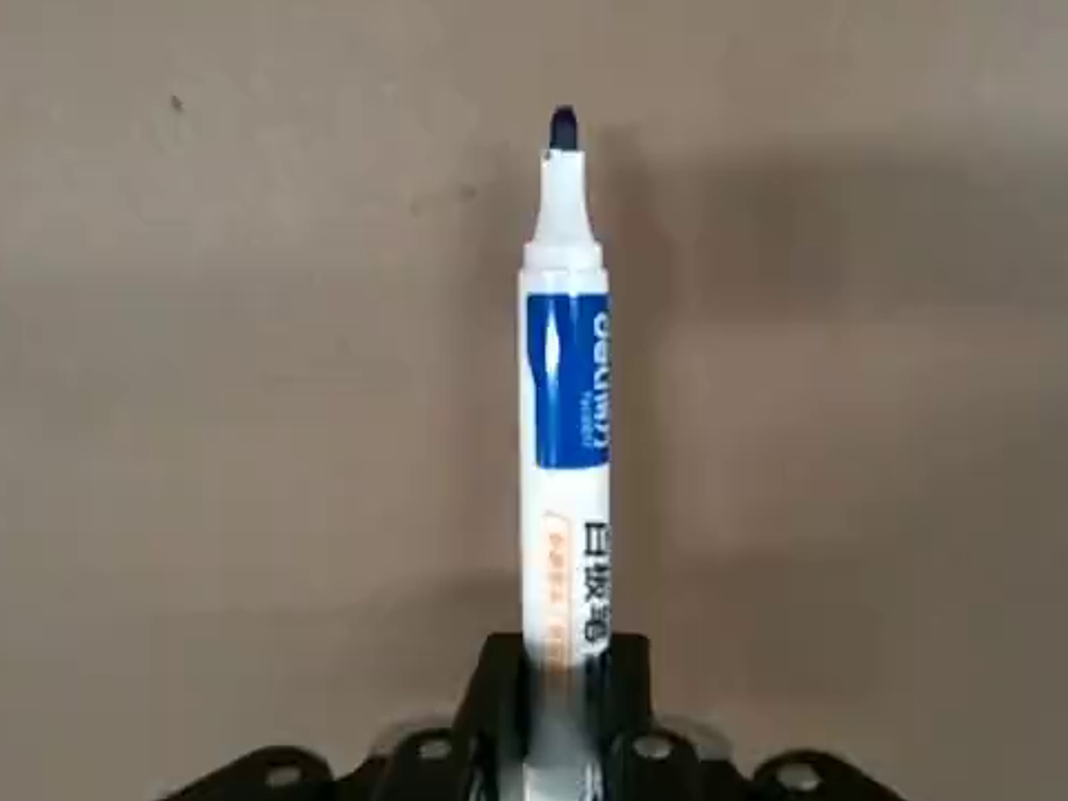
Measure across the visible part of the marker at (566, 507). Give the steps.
Physical size ≈ 1.5 cm
Opposite edges: (519, 508), (608, 507)
Size in pixels = √((608 − 519)² + (508 − 507)²) = 89 px
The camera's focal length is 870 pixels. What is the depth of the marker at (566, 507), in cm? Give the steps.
Distance = focal length × physical size / size in pixels = 870 × 1.5 / 89 = 14.7 cm
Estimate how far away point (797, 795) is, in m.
0.100
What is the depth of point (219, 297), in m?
0.169
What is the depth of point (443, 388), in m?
0.172
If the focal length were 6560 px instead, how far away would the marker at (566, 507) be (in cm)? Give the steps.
Distance = focal length × physical size / size in pixels = 6560 × 1.5 / 89 = 110.6 cm
